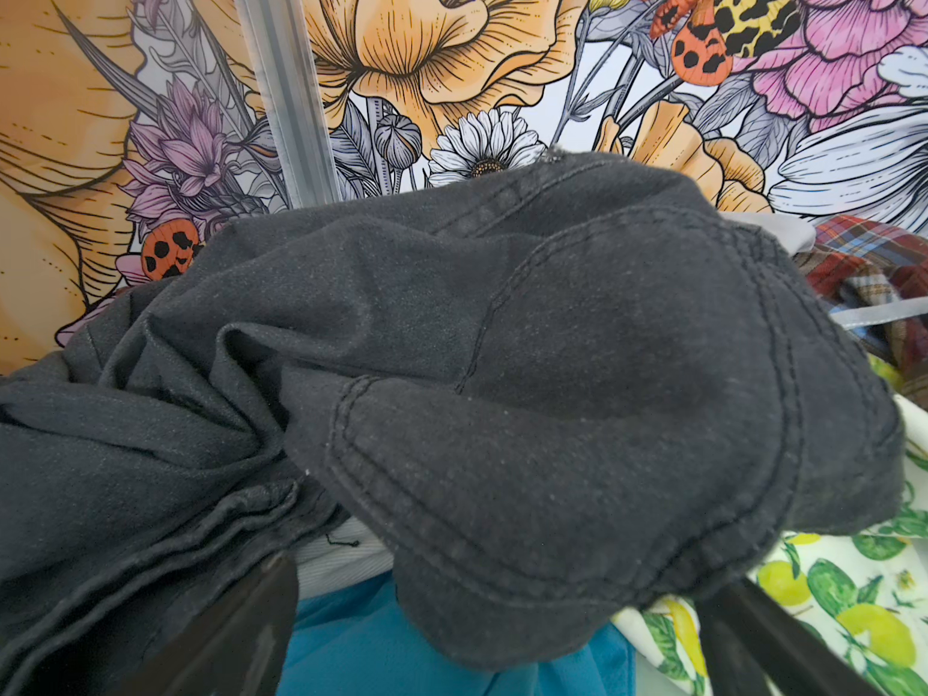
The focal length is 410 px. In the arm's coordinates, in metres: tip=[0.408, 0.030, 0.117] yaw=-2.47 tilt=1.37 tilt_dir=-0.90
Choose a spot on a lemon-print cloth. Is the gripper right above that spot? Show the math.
Lemon-print cloth: pixel (921, 596)
Spot straight below the gripper: (493, 580)
Gap right in the picture ≈ 0.183 m
Gap up in the picture ≈ 0.029 m, ignoring height (the point only appears below the landing spot because of the viewpoint)
Picture right, in the arm's axes = (cos(yaw), sin(yaw)) = (cos(-2.47), sin(-2.47)) = (-0.783, -0.622)
Picture up, in the arm's axes = (-sin(yaw), cos(yaw)) = (0.622, -0.783)
Move = gap right × picture right + gap up × picture up = 0.183 × (-0.783, -0.622) + 0.029 × (0.622, -0.783) = (-0.125, -0.137) m
New position = tip + move = (0.408, 0.030) + (-0.125, -0.137) = (0.283, -0.107) m
Distance to move = √((-0.125)² + (-0.137)²) = 0.185 m
Lined up (within 0.02 m)? 0.185 ≥ 0.02, so no
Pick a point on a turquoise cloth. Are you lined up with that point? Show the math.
Turquoise cloth: pixel (364, 669)
Spot straight below the gripper: (493, 580)
Gap right in the picture ≈ -0.035 m
Gap up in the picture ≈ -0.005 m
Picture right, in the arm's axes = (cos(yaw), sin(yaw)) = (cos(-2.47), sin(-2.47)) = (-0.783, -0.622)
Picture up, in the arm's axes = (-sin(yaw), cos(yaw)) = (0.622, -0.783)
Move = gap right × picture right + gap up × picture up = -0.035 × (-0.783, -0.622) + (-0.005) × (0.622, -0.783) = (0.024, 0.026) m
New position = tip + move = (0.408, 0.030) + (0.024, 0.026) = (0.432, 0.056) m
Distance to move = √(0.024² + 0.026²) = 0.035 m
Lined up (within 0.02 m)? 0.035 ≥ 0.02, so no
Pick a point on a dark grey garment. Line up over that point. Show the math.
Dark grey garment: pixel (556, 371)
Spot straight below the gripper: (493, 580)
Gap right in the picture ≈ 0.018 m
Gap up in the picture ≈ 0.045 m
Picture right, in the arm's axes = (cos(yaw), sin(yaw)) = (cos(-2.47), sin(-2.47)) = (-0.783, -0.622)
Picture up, in the arm's axes = (-sin(yaw), cos(yaw)) = (0.622, -0.783)
Move = gap right × picture right + gap up × picture up = 0.018 × (-0.783, -0.622) + 0.045 × (0.622, -0.783) = (0.014, -0.046) m
New position = tip + move = (0.408, 0.030) + (0.014, -0.046) = (0.422, -0.016) m
Distance to move = √(0.014² + (-0.046)²) = 0.048 m
Lined up before moving (within 0.02 m)? 0.048 ≥ 0.02, so no
